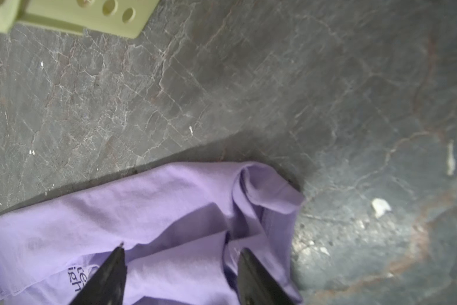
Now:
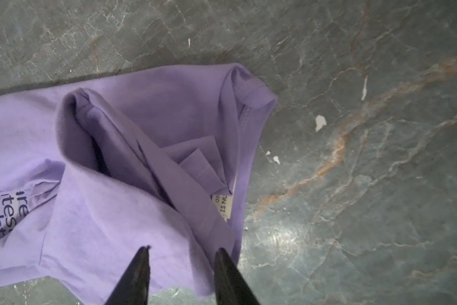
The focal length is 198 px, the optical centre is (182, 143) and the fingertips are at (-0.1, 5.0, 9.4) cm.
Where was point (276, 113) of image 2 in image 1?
[311, 198]
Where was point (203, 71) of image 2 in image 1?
[211, 173]
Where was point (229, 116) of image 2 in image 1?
[249, 217]
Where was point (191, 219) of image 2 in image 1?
out of view
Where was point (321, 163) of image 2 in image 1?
[394, 258]
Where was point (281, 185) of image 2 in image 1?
[337, 280]
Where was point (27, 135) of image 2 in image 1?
[76, 237]
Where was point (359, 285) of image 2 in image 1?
out of view
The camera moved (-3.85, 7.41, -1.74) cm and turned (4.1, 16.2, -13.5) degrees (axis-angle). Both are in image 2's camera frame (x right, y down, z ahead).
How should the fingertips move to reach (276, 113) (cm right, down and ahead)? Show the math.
Same point in image 1: (311, 198)
Lens distortion: small
Corrected for the turn = (311, 198) rotated by (-4.1, -16.2, 13.5) degrees = (229, 226)
Disparity in y = 226 - 113 = 113 px
Pixels from centre = 226 - 143 = 83 px
Depth = (focal length * move down - pixels from centre * move ahead) / disparity = (198 * 7.41 - 83 * (-1.74)) / 113 = (1467.18 - (-144.42)) / 113 = 1611.6 / 113 = 14.3 cm
Right of the camera = (x - centre x) * depth / focal length = (276 - 182) * 14.3 / 198 = 6.8 cm
Down from the camera = (y - centre y) * depth / focal length = (113 - 143) * 14.3 / 198 = -2.2 cm
From the fingertips = (right, down, depth) - fingertips = (6.8, -2.2, 14.3) - (-0.1, 5.0, 9.4) = (6.9, -7.2, 4.9) cm
Between the fingers? no
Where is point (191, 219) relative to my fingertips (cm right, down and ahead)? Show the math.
Same point in image 1: out of view, so can't triangulate
Estimated depth ≈ 11.6 cm
Right of the camera ≈ 0.5 cm
Down from the camera ≈ 4.2 cm
From the fingertips = (right, down, depth) - fingertips = (0.5, 4.2, 11.6) - (-0.1, 5.0, 9.4) = (0.6, -0.8, 2.2) cm
Between the fingers? no
